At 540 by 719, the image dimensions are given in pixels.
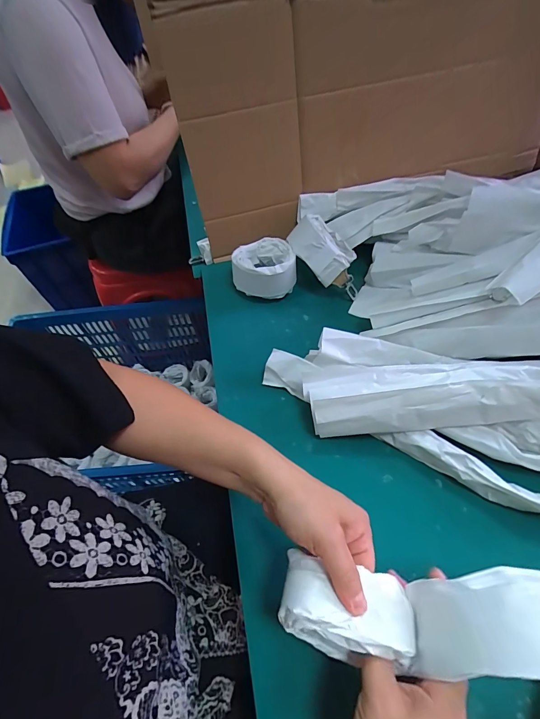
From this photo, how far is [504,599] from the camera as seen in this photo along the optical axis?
21.9 cm

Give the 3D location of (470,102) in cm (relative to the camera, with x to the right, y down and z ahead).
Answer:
(30.3, -38.8, 52.5)

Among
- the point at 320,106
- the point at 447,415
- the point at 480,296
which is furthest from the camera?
the point at 320,106

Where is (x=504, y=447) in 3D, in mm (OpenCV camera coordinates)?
(244, 92, 362)

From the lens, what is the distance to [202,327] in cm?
110.7

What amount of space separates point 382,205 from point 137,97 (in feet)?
2.861

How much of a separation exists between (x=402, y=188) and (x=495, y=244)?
18.4 centimetres

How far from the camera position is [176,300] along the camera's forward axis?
100.8 cm

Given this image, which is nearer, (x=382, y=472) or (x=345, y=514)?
(x=345, y=514)

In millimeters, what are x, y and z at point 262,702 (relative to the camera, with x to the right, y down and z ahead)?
(-6, 293, 296)

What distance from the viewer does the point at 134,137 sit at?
0.681 metres

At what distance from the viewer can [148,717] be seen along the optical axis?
7.54 inches

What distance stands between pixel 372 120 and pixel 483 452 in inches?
17.26

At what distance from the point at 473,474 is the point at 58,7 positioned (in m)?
1.110

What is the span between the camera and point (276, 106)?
491mm

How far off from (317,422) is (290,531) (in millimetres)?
144

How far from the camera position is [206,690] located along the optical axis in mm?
334

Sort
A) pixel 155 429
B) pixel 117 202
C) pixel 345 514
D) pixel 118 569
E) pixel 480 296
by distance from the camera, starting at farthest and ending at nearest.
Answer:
pixel 117 202 > pixel 480 296 > pixel 155 429 > pixel 345 514 > pixel 118 569

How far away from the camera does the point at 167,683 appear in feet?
0.722

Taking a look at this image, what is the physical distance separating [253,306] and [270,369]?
15.1 centimetres

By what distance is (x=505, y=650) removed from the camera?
206 millimetres

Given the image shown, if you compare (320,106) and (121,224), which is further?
(121,224)

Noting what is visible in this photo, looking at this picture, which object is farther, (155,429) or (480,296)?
(480,296)
